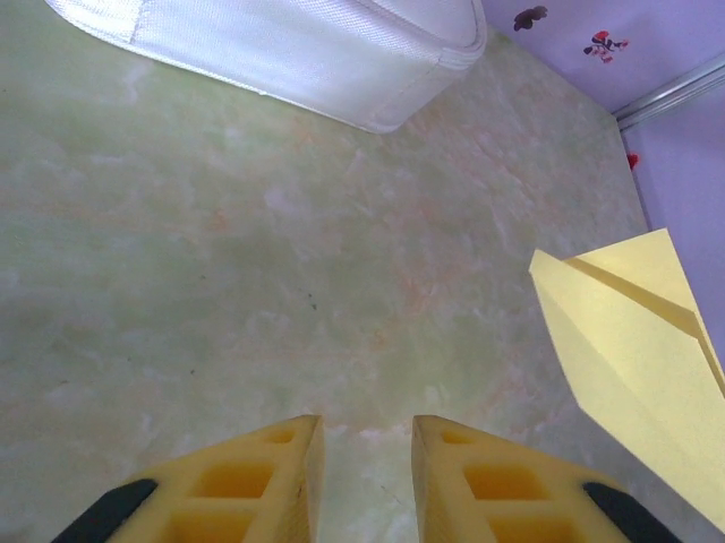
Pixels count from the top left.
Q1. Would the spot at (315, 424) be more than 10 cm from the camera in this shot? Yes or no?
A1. No

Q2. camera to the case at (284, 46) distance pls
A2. 24.6 cm

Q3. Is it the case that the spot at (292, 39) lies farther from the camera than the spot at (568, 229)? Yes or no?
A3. No

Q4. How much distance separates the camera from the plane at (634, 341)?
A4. 23.7 cm

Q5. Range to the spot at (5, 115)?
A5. 19.4 cm

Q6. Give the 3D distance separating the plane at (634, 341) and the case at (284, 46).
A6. 25.0 cm

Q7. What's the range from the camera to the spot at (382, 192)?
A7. 32.9 cm

